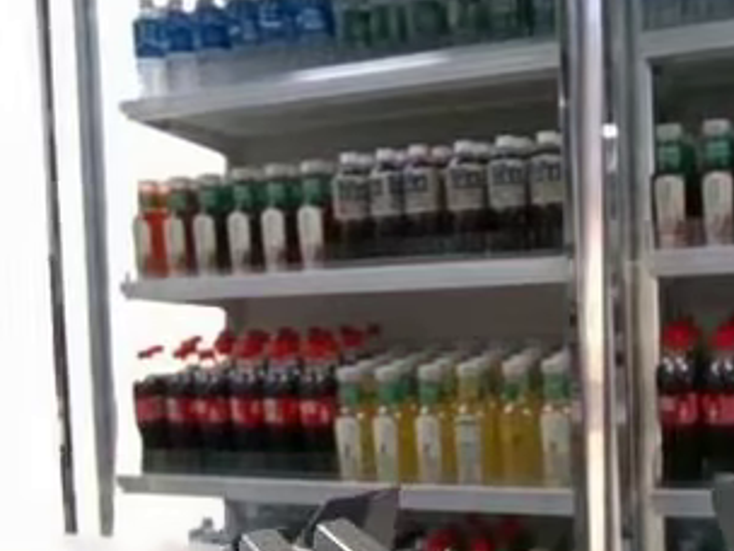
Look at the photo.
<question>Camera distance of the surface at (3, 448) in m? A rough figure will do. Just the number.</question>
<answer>2.6</answer>
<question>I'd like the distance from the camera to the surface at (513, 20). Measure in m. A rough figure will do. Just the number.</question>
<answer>1.3</answer>
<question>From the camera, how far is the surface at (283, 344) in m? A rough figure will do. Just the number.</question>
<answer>1.5</answer>
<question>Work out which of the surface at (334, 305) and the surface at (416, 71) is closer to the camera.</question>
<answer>surface at (416, 71)</answer>
